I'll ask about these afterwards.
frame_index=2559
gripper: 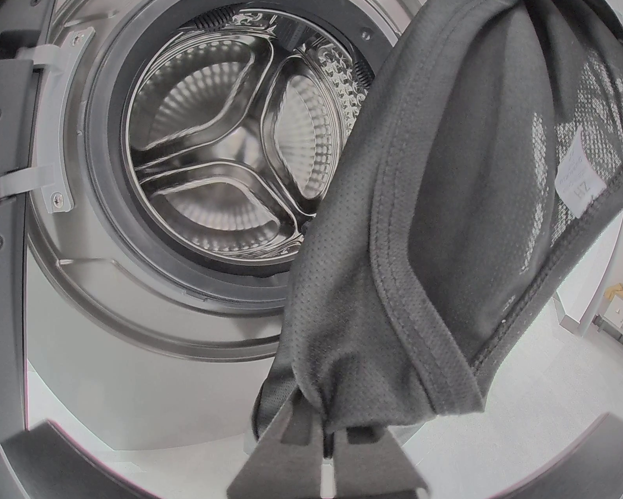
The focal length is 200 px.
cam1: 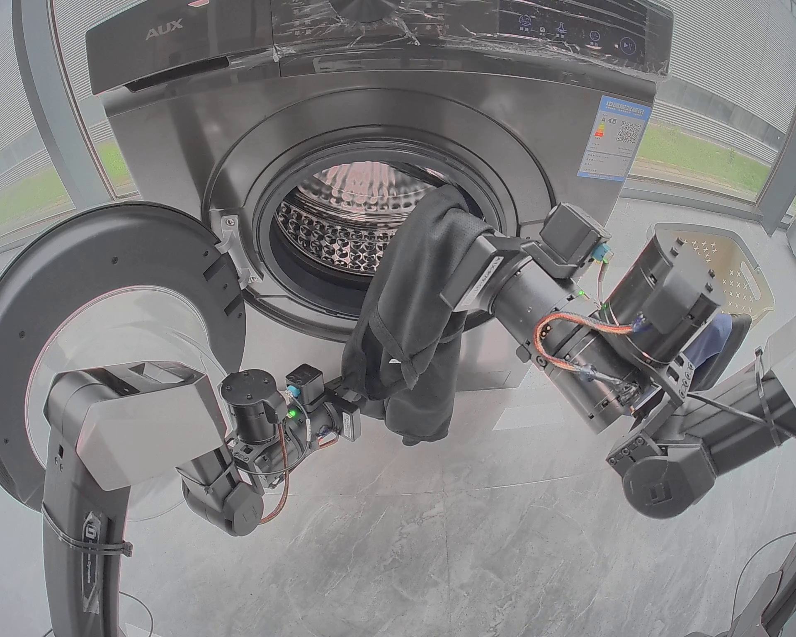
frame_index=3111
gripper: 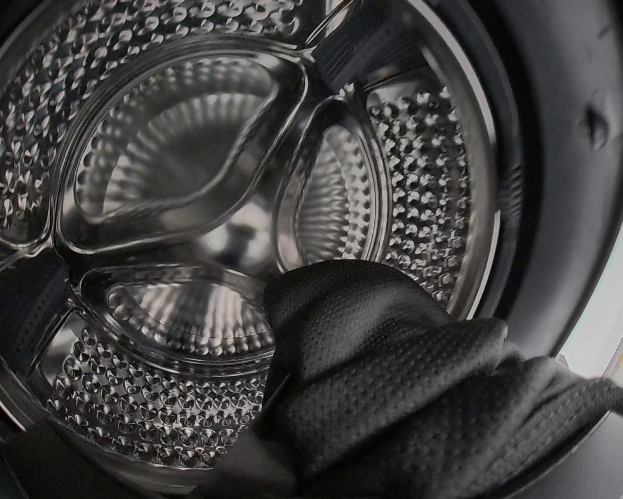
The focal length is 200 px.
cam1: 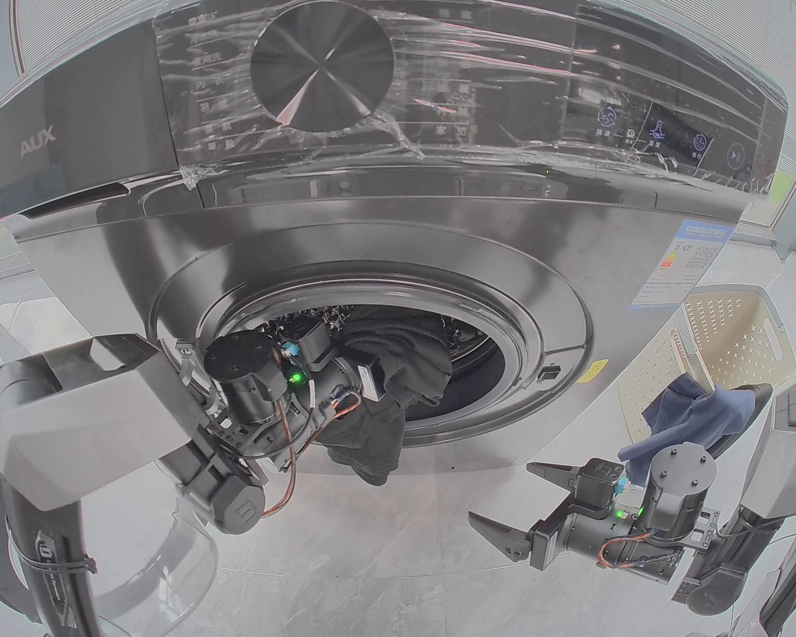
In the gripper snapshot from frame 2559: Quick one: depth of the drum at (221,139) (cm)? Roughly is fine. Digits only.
35
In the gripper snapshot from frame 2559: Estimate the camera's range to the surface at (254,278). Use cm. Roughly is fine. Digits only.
22
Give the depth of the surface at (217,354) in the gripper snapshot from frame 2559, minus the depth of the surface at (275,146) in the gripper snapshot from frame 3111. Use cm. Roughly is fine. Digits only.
-4
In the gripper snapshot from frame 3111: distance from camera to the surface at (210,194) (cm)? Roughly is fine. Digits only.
21
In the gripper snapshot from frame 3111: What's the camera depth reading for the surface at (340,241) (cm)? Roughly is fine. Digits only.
35
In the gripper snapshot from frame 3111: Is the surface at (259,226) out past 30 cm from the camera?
No
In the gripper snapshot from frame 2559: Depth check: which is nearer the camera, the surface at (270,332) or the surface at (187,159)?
surface at (270,332)
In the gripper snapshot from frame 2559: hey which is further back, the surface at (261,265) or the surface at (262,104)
surface at (262,104)
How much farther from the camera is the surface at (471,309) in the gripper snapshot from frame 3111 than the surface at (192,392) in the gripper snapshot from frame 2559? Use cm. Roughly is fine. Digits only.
6
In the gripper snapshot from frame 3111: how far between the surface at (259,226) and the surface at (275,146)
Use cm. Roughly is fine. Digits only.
10
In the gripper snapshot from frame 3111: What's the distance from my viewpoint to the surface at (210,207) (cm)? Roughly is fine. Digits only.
22
